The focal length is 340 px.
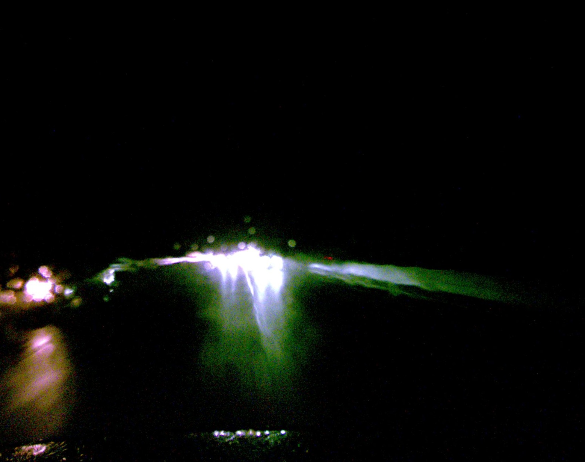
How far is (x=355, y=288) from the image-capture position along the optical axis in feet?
47.9

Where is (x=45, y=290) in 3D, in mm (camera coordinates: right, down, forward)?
(-6145, 1448, 7602)

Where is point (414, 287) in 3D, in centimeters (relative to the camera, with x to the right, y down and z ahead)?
(388, 182, 1177)

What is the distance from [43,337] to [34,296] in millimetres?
1335

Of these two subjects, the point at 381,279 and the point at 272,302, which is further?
the point at 381,279

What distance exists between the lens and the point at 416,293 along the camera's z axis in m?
11.5

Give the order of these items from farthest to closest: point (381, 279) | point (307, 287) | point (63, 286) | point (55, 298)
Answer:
point (307, 287), point (381, 279), point (63, 286), point (55, 298)

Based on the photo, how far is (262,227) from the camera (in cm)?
354

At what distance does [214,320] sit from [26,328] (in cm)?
455

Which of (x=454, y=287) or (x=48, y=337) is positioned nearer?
(x=48, y=337)

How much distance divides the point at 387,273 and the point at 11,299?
12241mm

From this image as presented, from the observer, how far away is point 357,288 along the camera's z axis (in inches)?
567

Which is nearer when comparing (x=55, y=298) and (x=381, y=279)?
(x=55, y=298)

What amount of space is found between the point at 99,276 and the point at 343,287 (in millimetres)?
9734

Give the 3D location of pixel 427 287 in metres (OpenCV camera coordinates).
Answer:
(3.96, 1.69, 10.96)

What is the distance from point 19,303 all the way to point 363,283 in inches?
513

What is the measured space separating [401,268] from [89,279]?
11.1m

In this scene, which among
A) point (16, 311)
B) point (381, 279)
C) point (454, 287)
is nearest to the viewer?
point (16, 311)

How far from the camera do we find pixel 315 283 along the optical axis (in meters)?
17.0

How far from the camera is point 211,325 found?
7.56 meters

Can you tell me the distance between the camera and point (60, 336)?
6.47m

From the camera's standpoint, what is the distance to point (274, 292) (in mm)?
13495

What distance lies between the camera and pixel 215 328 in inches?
285
